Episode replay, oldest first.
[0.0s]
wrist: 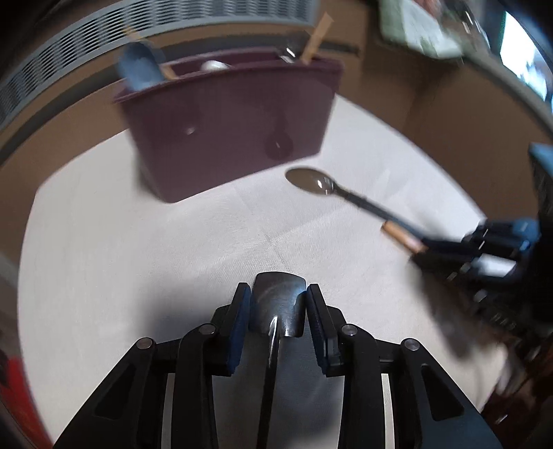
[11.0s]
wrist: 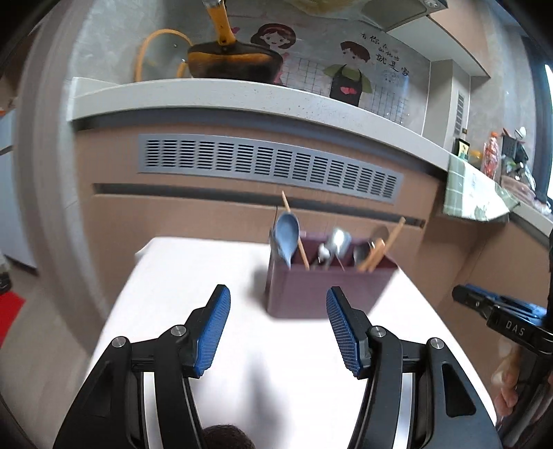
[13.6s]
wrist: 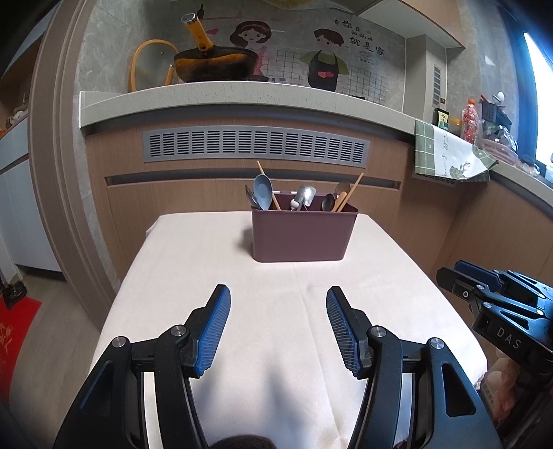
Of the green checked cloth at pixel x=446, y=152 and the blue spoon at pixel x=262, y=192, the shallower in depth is the blue spoon.
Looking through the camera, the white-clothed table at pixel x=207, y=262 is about 36.5cm away.
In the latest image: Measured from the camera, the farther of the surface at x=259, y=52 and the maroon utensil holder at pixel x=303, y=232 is the surface at x=259, y=52.
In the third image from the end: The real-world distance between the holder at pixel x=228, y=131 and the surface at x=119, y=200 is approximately 13.3cm.
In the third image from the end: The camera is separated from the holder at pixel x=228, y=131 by 14.5cm.
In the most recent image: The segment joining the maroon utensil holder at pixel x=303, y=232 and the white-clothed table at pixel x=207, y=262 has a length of 17.7cm.
